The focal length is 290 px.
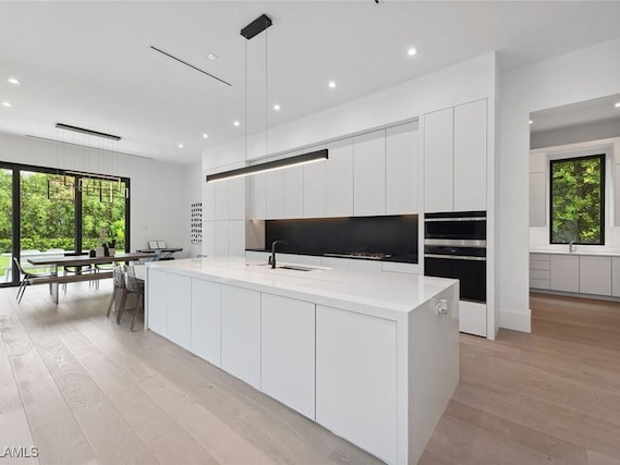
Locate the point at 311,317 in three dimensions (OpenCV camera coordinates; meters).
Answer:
(0.01, 0.51, 1.77)

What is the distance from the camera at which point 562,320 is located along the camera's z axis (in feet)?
12.3

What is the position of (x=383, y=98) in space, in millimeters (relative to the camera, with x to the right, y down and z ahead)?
(988, -1812, 3949)

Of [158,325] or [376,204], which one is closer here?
[158,325]

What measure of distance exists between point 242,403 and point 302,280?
933 millimetres

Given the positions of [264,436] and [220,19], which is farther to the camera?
[220,19]

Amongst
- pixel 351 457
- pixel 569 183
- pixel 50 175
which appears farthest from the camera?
pixel 50 175

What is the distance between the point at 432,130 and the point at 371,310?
111 inches

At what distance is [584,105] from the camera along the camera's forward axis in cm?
319

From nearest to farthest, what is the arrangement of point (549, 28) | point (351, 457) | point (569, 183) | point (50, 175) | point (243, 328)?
point (351, 457) → point (243, 328) → point (549, 28) → point (569, 183) → point (50, 175)

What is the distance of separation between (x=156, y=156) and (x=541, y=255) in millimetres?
8796

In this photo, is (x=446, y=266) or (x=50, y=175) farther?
(x=50, y=175)

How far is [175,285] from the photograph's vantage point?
9.97 feet

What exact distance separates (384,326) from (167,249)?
23.7ft

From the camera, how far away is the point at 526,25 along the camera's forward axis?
8.80 feet

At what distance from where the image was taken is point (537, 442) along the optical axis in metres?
1.62

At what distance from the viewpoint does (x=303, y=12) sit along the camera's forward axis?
99.2 inches

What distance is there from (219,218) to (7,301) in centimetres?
372

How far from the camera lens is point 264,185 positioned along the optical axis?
5705mm

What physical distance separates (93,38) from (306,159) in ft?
7.81

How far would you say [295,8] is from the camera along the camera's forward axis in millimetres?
2467

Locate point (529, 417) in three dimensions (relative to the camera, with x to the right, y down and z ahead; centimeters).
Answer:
(138, 117, 184)

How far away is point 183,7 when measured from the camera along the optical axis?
8.00ft
